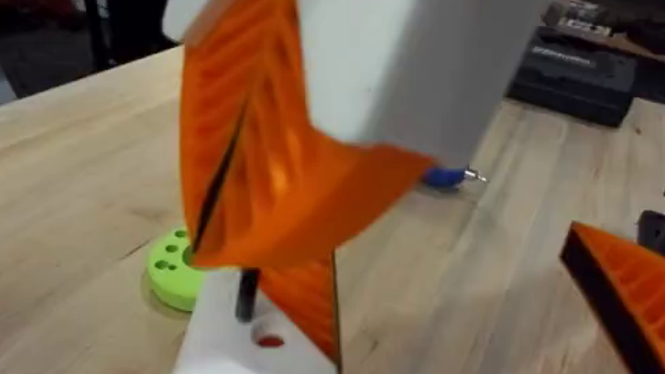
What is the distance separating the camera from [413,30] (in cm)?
8.5

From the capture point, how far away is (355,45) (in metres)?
0.091

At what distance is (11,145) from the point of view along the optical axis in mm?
520

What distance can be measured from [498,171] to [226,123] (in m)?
0.497

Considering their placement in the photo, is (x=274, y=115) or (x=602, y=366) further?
(x=602, y=366)

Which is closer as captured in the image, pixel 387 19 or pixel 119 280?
pixel 387 19

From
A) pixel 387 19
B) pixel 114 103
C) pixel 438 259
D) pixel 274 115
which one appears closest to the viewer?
pixel 387 19

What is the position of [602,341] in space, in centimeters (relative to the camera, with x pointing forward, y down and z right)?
(37.3, 11.8, 20.6)

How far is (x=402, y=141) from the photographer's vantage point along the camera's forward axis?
0.097 metres

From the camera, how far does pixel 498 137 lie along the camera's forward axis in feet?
2.185

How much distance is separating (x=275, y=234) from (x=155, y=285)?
0.273 meters

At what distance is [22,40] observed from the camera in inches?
102.98

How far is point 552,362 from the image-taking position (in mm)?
353

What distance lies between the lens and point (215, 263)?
0.423 ft

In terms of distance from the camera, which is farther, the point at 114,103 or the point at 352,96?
the point at 114,103

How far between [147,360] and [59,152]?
0.975 feet

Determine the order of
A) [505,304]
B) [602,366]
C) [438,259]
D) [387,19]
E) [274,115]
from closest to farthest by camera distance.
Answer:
1. [387,19]
2. [274,115]
3. [602,366]
4. [505,304]
5. [438,259]

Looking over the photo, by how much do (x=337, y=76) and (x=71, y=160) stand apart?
494 mm

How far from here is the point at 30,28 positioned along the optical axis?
2.784m

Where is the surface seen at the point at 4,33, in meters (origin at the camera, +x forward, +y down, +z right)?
(2.680, -0.807, -1.731)

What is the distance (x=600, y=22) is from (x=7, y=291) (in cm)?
172.0

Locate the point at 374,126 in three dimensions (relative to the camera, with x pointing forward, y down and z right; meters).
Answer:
(0.091, -0.011, 0.008)

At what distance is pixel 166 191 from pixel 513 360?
342 mm
